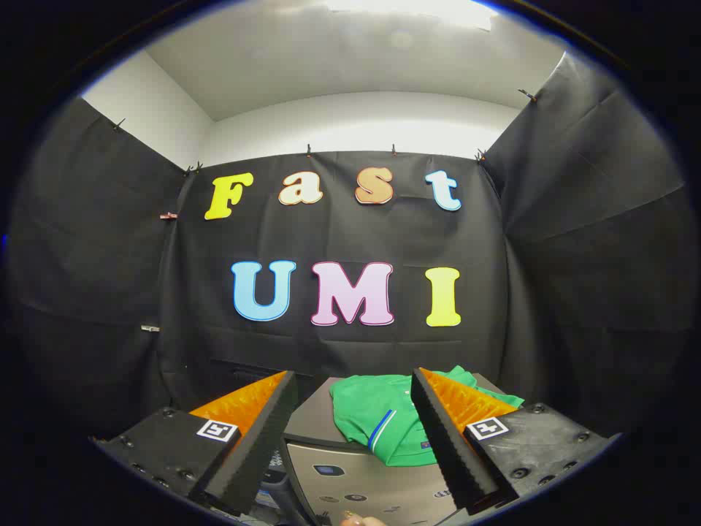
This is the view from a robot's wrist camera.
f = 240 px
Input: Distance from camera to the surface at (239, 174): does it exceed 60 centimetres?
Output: yes
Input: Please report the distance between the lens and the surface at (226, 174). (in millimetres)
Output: Maybe 1268 millimetres.
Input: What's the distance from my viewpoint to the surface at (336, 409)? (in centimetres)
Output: The camera is 33.3 centimetres from the surface at (336, 409).
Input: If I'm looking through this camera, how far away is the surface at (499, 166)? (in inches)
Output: Looks like 39.2 inches.
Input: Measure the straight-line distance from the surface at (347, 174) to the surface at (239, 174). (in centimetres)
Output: Straight line: 65.9 centimetres.
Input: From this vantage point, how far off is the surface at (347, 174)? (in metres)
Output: About 1.222 metres from the camera.
